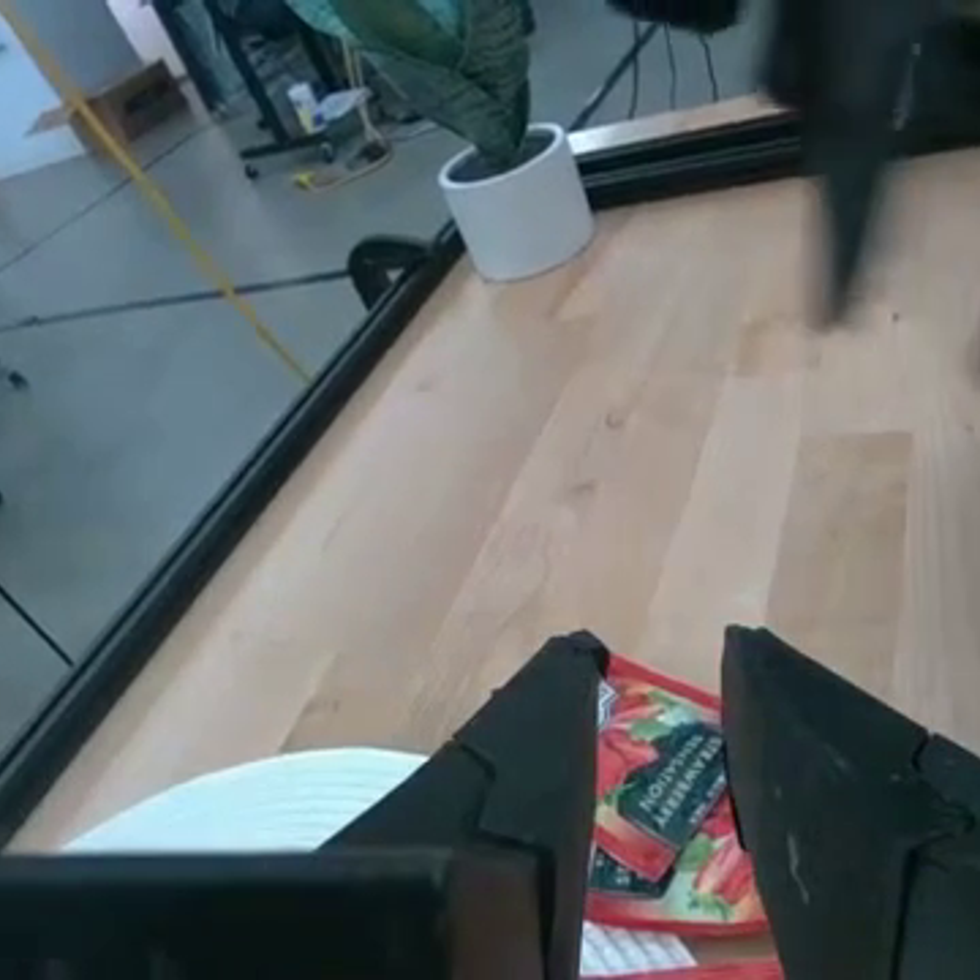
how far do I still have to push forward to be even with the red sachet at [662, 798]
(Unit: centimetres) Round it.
13 cm

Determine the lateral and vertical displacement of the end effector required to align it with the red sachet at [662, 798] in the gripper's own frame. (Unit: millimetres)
Right by 19 mm, down by 130 mm

